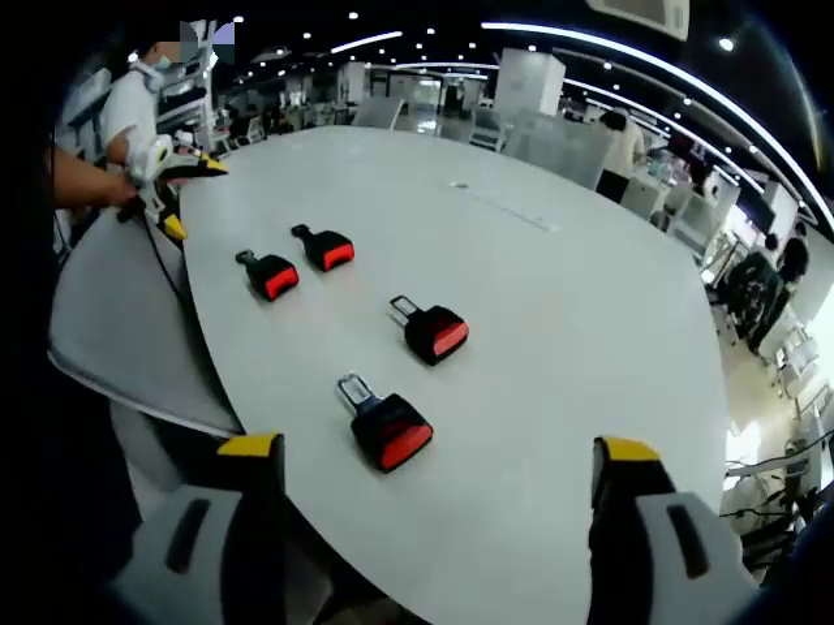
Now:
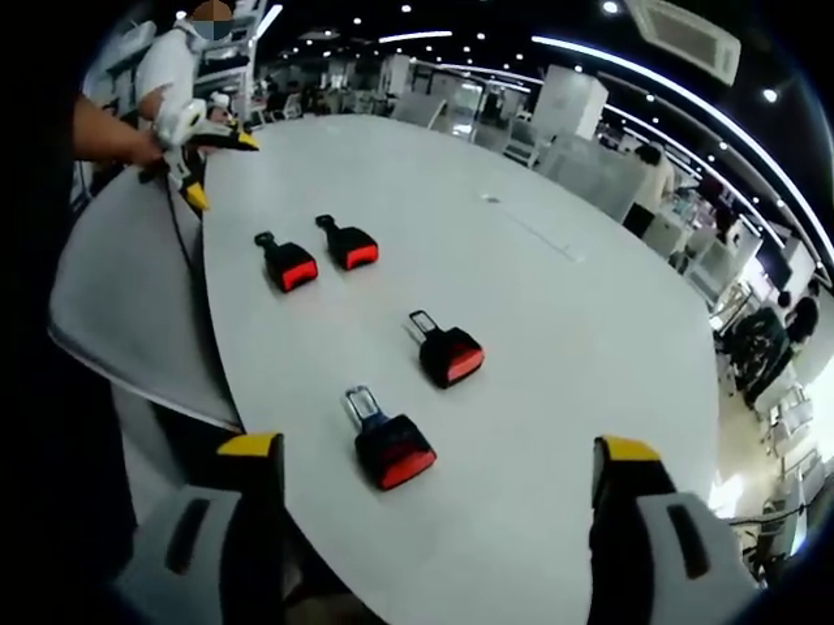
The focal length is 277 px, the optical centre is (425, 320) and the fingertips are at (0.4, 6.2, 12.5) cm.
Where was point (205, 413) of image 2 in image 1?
[205, 423]
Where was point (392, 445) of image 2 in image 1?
[388, 425]
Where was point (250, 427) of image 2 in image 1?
[249, 429]
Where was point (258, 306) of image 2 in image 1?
[246, 318]
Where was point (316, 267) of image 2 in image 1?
[296, 273]
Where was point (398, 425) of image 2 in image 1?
[390, 404]
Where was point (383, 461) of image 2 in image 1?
[380, 441]
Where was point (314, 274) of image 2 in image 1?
[295, 279]
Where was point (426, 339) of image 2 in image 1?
[409, 321]
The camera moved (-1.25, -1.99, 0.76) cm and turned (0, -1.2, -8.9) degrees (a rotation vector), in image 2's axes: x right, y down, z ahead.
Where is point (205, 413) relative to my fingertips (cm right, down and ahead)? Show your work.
Same point in image 1: (205, 423)
Lens distortion: too large to triangulate
Depth by eye ≈ 16.5 cm
Right of the camera ≈ -18.2 cm
Down from the camera ≈ 7.7 cm
From the fingertips = (right, down, depth) - fingertips = (-18.2, 7.7, 16.5) - (0.4, 6.2, 12.5) = (-18.6, 1.5, 4.0) cm
Between the fingers? no
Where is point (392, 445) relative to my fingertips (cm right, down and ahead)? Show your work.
Same point in image 1: (388, 425)
Lens distortion: too large to triangulate
Depth by eye ≈ 18.5 cm
Right of the camera ≈ -2.4 cm
Down from the camera ≈ 9.1 cm
From the fingertips = (right, down, depth) - fingertips = (-2.4, 9.1, 18.5) - (0.4, 6.2, 12.5) = (-2.8, 2.9, 6.0) cm
Between the fingers? no
